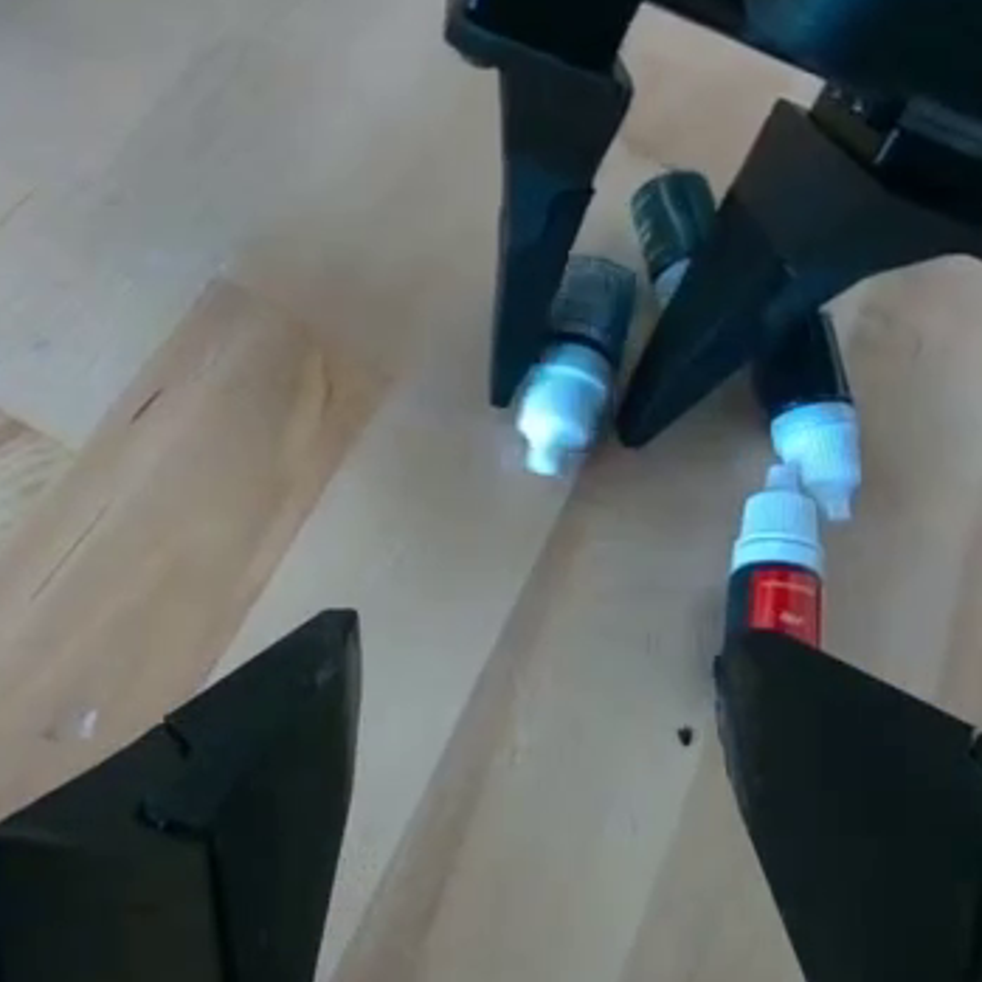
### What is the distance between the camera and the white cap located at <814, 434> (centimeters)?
20.5

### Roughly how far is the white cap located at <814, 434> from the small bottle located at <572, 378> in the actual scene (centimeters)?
5.8

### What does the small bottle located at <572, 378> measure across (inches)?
0.7

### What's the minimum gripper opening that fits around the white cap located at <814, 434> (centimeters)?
1.8

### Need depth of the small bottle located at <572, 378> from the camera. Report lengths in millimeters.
193

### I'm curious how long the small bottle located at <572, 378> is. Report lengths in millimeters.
52

